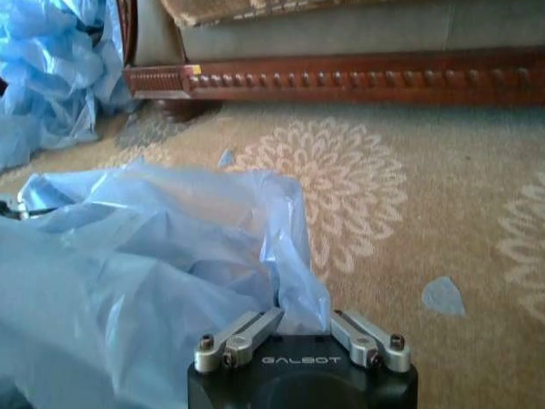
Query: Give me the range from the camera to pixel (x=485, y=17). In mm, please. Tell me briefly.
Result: It's about 526 mm away.
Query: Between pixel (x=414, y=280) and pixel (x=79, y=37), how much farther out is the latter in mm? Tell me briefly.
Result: 597 mm more distance.
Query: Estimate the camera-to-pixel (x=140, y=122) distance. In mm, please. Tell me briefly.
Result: 1067 mm, roughly.
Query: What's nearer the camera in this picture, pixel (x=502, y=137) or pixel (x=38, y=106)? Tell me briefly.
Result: It looks like pixel (x=502, y=137) is nearer.
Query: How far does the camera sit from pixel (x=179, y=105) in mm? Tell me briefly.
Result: Roughly 979 mm.
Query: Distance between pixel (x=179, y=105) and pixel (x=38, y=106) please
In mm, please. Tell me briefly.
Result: About 537 mm.
